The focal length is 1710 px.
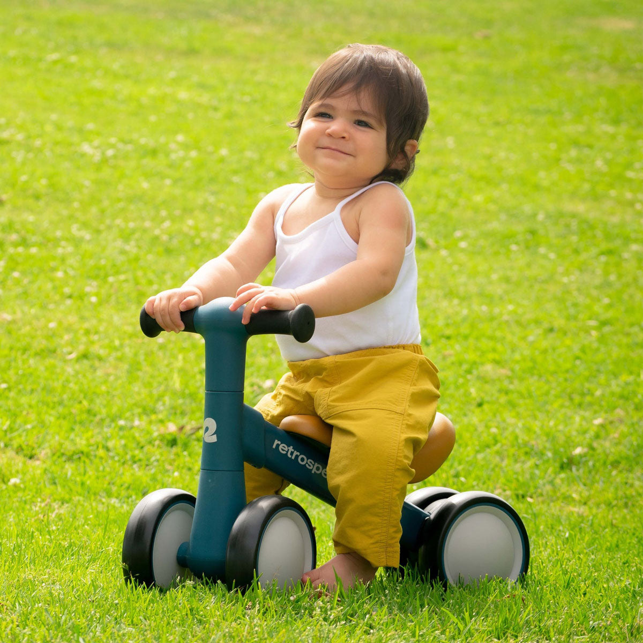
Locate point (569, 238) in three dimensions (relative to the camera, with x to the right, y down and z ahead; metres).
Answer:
(2.81, -0.95, 19.39)

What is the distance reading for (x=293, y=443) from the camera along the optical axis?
5531 mm

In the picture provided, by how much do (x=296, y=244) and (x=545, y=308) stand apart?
9.64 m

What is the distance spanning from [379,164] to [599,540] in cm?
247

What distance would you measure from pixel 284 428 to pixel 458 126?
76.6 ft

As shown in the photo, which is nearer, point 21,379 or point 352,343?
point 352,343

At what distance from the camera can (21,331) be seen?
38.9ft

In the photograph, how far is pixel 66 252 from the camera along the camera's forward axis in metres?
15.3

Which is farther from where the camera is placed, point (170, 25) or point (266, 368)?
point (170, 25)

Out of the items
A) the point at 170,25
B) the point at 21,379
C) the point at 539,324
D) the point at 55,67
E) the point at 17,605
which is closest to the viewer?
the point at 17,605

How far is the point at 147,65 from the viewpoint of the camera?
31094mm

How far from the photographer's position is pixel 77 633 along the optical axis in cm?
432

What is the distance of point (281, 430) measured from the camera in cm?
551

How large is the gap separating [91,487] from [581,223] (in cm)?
1330

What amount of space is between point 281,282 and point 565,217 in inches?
606

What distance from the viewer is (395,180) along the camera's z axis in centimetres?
596

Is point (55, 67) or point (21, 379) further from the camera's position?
point (55, 67)

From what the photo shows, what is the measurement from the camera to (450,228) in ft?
64.0

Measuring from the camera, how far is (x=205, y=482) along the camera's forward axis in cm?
511

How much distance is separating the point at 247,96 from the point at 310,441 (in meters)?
23.5

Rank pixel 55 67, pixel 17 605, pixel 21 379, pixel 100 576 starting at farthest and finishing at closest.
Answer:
1. pixel 55 67
2. pixel 21 379
3. pixel 100 576
4. pixel 17 605

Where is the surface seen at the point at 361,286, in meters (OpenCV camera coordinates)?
(0.12, -0.11, 5.21)

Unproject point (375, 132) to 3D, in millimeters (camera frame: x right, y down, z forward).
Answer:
(176, -619, 5594)
